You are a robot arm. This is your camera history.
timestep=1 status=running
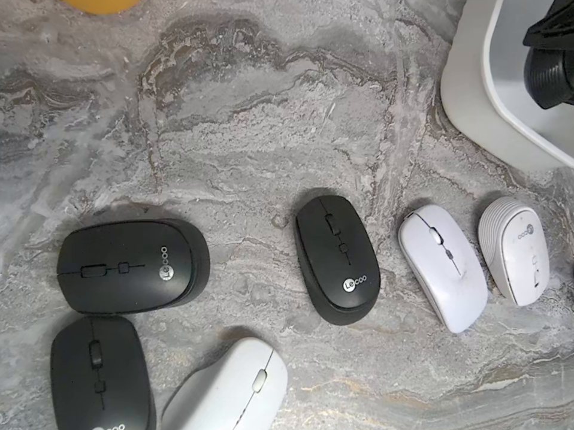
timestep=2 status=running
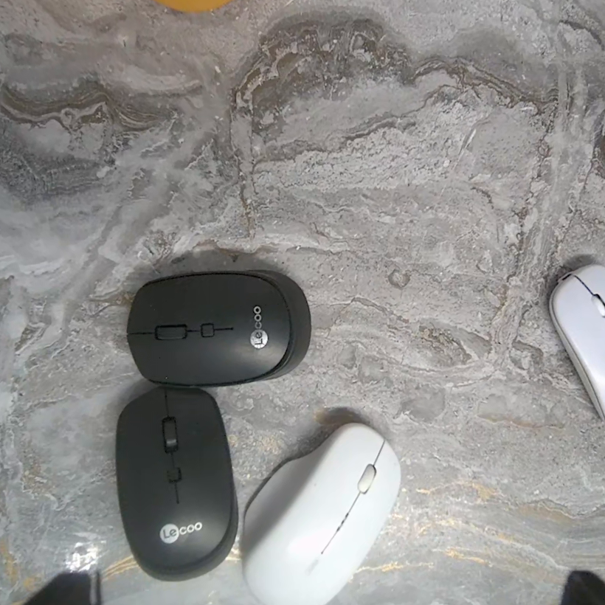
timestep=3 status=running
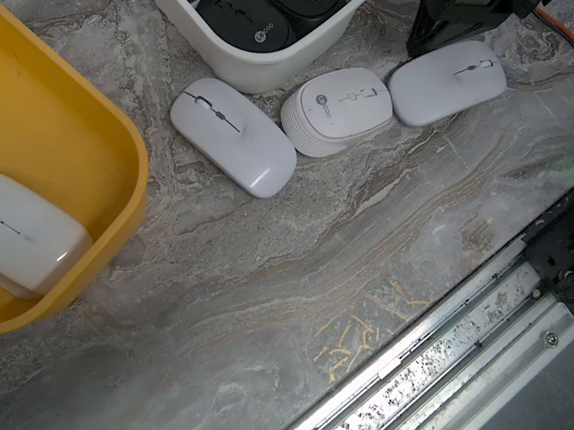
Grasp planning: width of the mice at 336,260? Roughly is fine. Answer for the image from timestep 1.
Probably around 6 cm.
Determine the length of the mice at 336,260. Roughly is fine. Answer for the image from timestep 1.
10 cm or so.
